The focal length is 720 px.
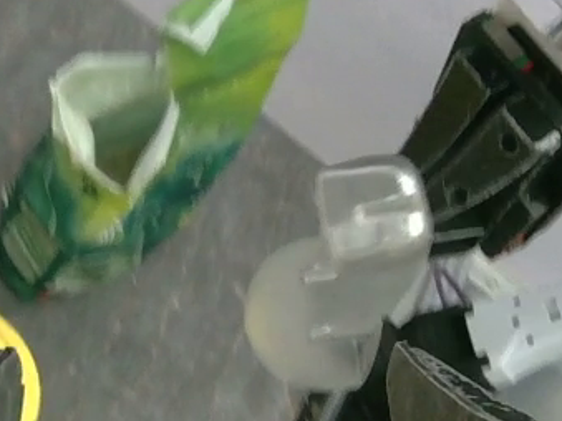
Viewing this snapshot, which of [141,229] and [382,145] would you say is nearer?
[141,229]

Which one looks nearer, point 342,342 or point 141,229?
point 342,342

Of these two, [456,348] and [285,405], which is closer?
[456,348]

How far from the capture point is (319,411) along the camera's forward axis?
26.68 inches

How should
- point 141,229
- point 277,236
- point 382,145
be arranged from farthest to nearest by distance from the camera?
point 382,145, point 277,236, point 141,229

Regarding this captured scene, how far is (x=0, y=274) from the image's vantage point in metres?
0.573

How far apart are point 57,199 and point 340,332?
28.3cm

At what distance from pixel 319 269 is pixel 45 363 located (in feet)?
1.179

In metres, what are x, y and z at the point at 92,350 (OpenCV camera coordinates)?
(-0.159, 0.118, 0.583)

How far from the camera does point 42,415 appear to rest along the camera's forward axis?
53.0cm

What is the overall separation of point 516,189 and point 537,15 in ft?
0.262

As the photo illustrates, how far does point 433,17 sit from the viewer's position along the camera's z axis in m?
0.795

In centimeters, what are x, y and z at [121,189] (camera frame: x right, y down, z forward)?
(-9.9, -1.2, 43.9)

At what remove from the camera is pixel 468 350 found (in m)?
0.596

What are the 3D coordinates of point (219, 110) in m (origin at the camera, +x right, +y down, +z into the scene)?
(-0.046, -0.072, 0.527)

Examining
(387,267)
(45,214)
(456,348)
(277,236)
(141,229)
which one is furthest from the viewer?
(277,236)

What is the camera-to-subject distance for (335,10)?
2.724ft

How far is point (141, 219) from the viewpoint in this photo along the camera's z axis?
54.2 centimetres

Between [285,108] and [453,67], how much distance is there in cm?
59.5

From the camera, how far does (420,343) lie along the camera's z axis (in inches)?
23.89

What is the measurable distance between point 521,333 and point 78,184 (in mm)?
362

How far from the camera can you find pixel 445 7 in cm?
78.5

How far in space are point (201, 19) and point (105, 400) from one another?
0.314m
